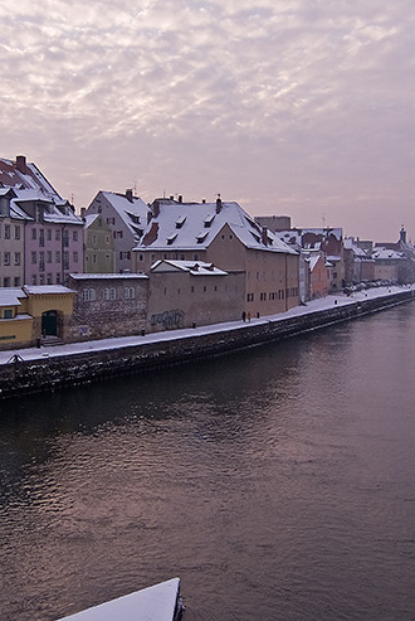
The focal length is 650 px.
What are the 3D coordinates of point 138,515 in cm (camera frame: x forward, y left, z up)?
(1645, 171, -506)

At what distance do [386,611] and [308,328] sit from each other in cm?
4730

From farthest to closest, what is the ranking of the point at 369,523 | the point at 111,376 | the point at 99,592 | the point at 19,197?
the point at 19,197
the point at 111,376
the point at 369,523
the point at 99,592

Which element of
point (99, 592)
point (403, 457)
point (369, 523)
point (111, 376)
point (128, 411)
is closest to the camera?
point (99, 592)

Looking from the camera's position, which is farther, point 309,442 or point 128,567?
point 309,442

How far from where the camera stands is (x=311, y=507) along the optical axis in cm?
1722

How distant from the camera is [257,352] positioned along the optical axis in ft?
150

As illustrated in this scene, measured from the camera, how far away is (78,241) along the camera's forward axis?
172ft

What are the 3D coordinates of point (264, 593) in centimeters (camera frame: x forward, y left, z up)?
(1281, -109, -538)

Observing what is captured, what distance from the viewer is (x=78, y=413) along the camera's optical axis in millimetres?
27308

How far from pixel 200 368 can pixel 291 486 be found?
67.6 ft

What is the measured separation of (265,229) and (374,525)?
47.1m

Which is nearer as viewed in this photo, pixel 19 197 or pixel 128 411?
pixel 128 411

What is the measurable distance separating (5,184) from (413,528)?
40380mm

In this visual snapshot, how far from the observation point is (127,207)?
207ft

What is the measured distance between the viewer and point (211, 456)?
21698mm

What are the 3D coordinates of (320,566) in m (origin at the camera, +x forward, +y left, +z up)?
(13.97, -2.34, -5.30)

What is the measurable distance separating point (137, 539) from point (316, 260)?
66.6m

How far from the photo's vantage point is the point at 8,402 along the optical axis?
2857cm

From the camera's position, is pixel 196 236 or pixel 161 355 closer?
pixel 161 355

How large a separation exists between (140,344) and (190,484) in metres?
18.8

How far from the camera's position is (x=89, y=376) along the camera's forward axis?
33397mm

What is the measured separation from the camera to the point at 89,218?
56048 mm
